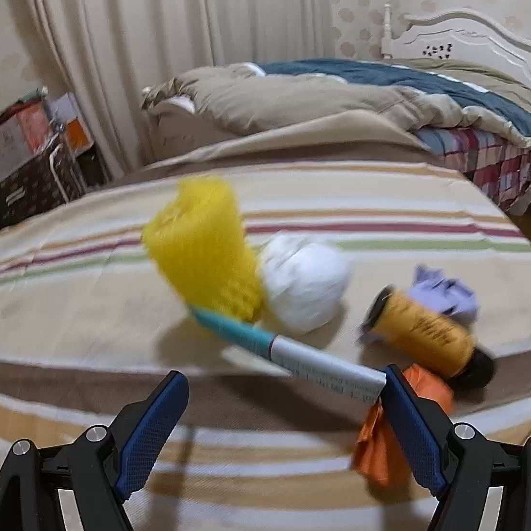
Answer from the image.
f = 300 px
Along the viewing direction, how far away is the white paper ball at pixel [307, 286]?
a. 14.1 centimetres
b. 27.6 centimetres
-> a.
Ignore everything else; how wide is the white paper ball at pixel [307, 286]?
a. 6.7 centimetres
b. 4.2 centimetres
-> b.
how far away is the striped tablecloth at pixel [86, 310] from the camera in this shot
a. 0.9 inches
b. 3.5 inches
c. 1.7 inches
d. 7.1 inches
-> d.
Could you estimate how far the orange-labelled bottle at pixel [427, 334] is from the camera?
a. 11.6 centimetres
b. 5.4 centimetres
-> a.
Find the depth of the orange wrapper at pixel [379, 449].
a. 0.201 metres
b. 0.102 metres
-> b.
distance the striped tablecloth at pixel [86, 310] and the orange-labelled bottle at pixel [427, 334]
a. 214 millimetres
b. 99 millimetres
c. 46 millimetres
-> a.
